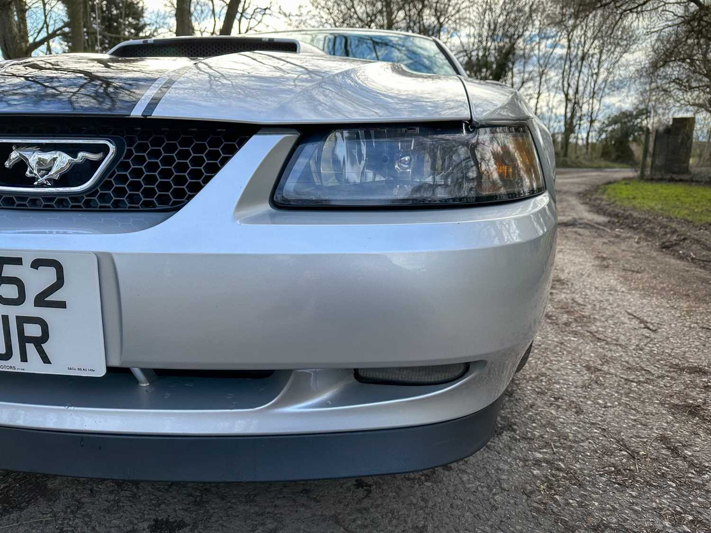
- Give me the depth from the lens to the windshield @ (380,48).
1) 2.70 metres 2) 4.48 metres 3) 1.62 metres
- 1
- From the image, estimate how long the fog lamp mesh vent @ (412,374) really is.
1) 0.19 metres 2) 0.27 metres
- 1
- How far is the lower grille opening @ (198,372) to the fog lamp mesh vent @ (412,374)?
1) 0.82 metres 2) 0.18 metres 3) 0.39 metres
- 3
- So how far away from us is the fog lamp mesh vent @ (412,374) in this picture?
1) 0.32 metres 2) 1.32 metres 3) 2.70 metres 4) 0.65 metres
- 2
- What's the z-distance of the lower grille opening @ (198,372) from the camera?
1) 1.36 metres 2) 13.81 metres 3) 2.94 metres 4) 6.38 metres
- 1
